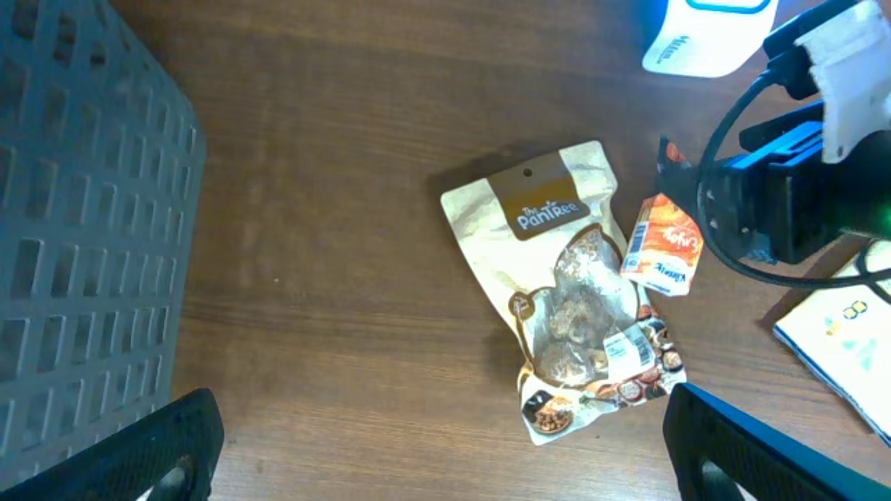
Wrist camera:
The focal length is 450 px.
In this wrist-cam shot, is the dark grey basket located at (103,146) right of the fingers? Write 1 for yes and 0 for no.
0
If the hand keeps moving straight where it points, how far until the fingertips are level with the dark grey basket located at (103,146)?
~0.184 m.
